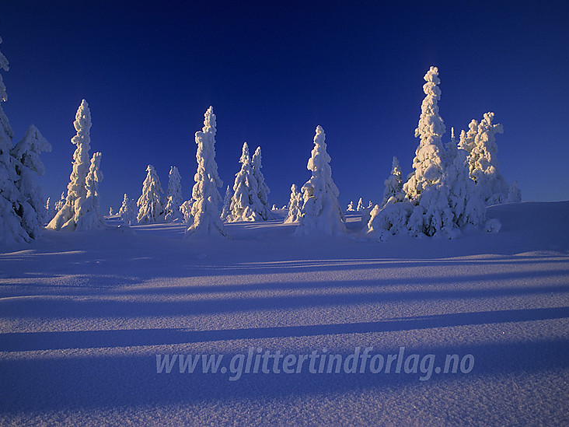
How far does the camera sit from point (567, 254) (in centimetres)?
1012

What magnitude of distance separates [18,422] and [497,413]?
150 inches

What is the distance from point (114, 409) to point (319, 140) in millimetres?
21661

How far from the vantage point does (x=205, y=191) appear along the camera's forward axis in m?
20.5

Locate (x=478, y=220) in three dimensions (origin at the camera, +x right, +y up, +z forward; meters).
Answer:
(11.17, -0.40, 15.89)

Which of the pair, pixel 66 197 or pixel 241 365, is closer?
pixel 241 365

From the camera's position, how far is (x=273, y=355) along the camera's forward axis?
3164mm

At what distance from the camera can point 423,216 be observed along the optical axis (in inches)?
639

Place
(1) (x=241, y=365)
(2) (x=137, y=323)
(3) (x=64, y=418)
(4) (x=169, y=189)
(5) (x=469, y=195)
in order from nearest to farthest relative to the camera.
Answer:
(3) (x=64, y=418) < (1) (x=241, y=365) < (2) (x=137, y=323) < (5) (x=469, y=195) < (4) (x=169, y=189)

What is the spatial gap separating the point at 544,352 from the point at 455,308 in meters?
1.54

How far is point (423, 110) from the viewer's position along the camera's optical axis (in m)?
18.0

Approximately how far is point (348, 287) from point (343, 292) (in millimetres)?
426

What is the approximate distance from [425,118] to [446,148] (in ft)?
7.87

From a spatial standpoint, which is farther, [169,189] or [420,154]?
[169,189]

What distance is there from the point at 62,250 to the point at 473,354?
48.9ft

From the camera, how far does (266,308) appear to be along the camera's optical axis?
4.81 metres

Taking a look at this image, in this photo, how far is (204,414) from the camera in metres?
2.22

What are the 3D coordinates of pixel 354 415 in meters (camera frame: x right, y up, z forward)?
(0.56, -1.63, 2.21)

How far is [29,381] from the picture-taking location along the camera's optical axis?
2.65 m

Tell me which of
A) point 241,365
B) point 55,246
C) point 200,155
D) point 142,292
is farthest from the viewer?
point 200,155

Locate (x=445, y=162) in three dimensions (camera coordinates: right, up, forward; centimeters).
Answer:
(993, 316, 1696)

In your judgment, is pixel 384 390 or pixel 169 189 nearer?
pixel 384 390

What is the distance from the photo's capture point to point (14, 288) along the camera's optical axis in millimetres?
5781
